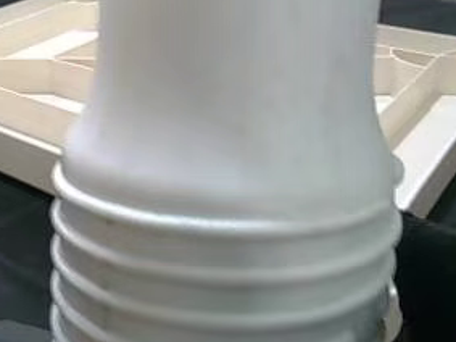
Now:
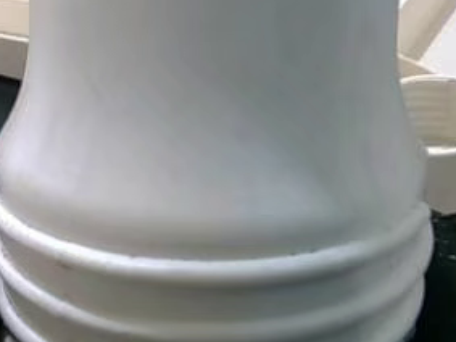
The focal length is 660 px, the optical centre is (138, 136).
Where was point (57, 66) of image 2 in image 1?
moved
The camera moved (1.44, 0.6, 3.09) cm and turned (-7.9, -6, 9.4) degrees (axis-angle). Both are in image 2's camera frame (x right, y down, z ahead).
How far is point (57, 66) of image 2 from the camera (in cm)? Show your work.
In image 1: it moved, so can't triangulate
Estimated depth: about 6.2 cm
